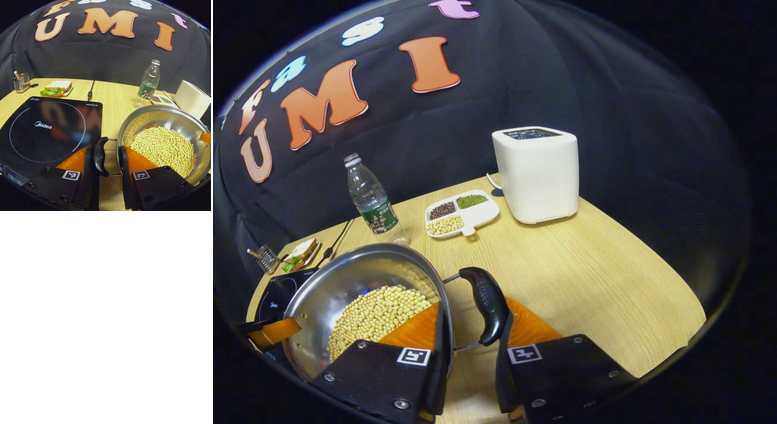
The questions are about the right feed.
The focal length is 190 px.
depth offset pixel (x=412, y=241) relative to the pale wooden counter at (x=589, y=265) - 0.123 meters.
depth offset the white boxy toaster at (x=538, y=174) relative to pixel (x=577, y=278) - 0.061 meters.
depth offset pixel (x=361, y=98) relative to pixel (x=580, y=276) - 0.162 meters.
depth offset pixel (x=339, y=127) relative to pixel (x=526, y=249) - 0.111 meters.
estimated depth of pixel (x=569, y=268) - 0.230 meters.
